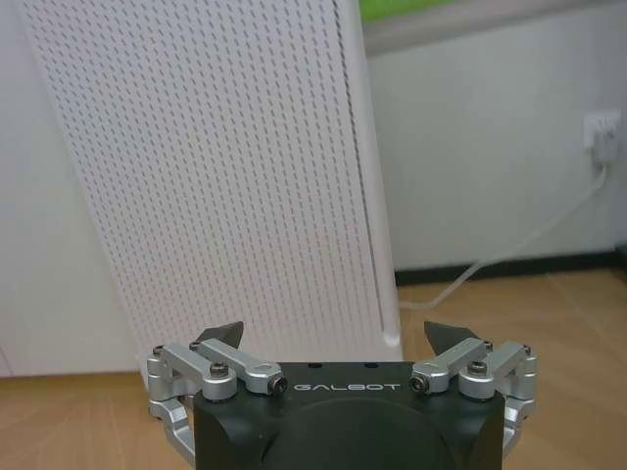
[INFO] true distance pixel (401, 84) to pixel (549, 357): 30.0 in
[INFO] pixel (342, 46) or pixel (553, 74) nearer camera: pixel (342, 46)
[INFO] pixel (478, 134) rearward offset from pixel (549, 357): 10.0 in
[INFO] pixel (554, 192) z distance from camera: 41.8 in
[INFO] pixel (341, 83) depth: 22.7 in
